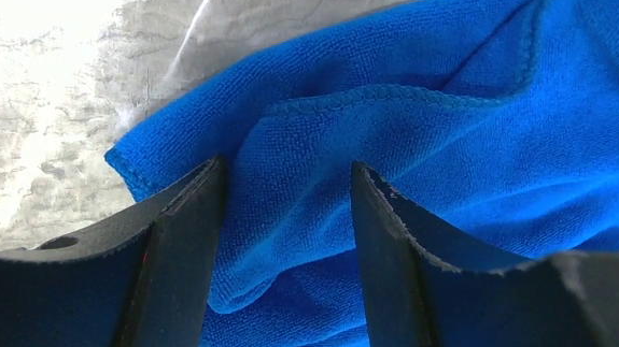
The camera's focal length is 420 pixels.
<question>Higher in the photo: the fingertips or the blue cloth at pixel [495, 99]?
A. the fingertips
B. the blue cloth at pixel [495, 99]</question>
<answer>B</answer>
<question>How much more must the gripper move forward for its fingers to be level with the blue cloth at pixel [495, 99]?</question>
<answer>1.7 cm</answer>
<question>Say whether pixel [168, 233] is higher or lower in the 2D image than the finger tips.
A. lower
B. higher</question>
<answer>A</answer>
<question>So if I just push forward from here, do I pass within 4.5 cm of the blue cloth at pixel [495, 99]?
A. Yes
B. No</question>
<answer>B</answer>
